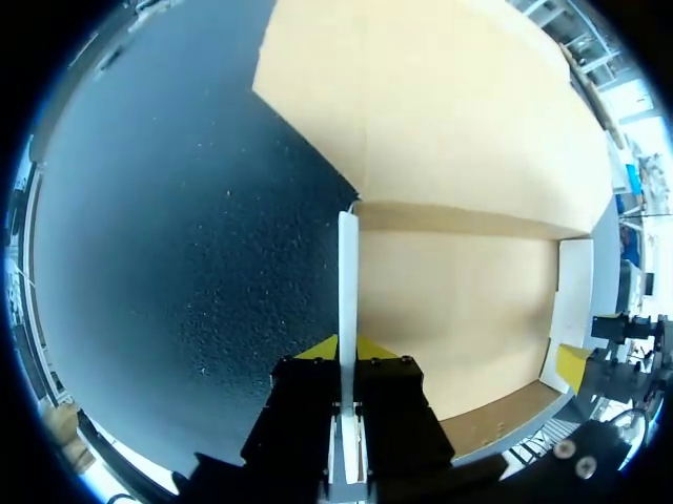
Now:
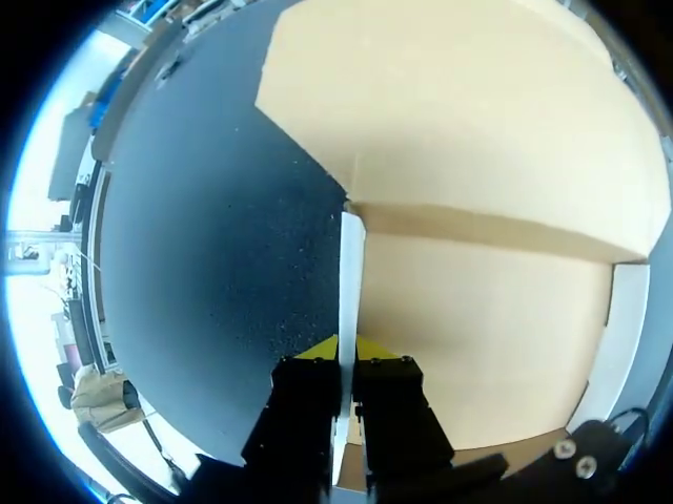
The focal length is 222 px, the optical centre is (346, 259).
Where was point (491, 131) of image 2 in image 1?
[387, 106]
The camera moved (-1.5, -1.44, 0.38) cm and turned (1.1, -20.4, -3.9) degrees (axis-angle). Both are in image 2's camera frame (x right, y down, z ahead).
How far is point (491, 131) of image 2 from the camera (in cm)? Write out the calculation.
Match in image 1: (387, 106)
Lens distortion: too large to triangulate
Estimated depth ≈ 9.0 cm
